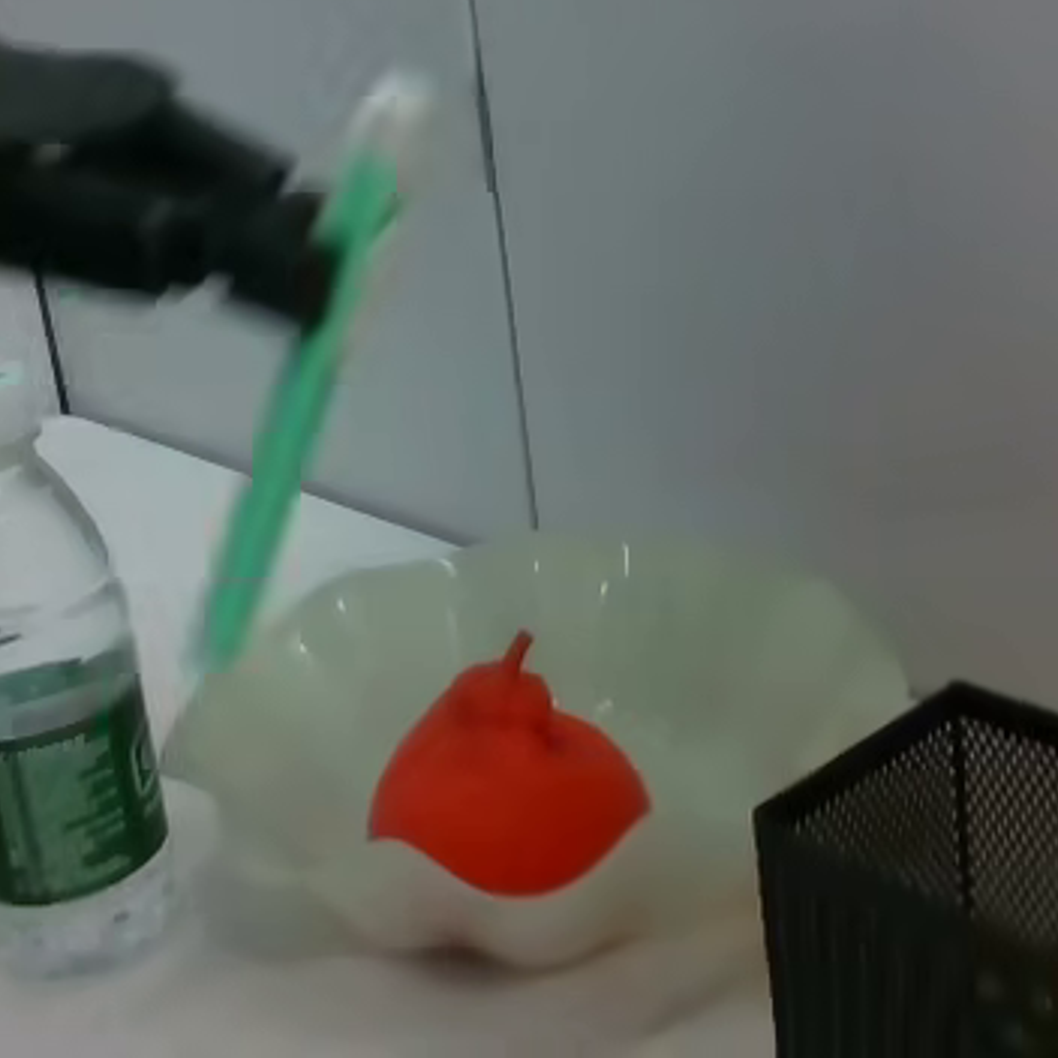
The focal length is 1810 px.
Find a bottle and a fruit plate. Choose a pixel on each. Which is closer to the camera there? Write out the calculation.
Bottle: at (22, 629), depth ≈ 50.3 cm
Fruit plate: at (728, 668), depth ≈ 60.5 cm
Comparison: 50.3 < 60.5
Closer to the camera: bottle
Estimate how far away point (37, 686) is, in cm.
50.5
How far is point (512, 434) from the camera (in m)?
0.755
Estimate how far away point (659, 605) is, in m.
0.629
